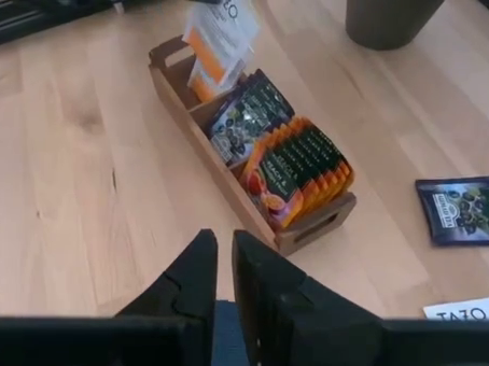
> Euclidean distance, fingertips → the dark sachet located at <470, 206>?
12.3 inches.
